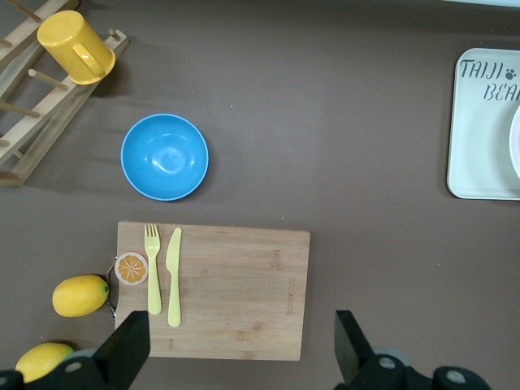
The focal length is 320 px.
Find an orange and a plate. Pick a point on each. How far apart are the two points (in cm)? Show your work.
Orange: at (131, 267), depth ~ 53.2 cm
Plate: at (165, 156), depth ~ 52.5 cm
Gap across the image ~ 19.7 cm
Depth gap = 53.2 - 52.5 = 0.7 cm
Distance = sqrt(gap across the image**2 + depth gap**2) = sqrt(19.7**2 + 0.7**2) = 19.7 cm
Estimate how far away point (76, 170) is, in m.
0.53
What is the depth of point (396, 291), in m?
0.58
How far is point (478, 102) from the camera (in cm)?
56.4
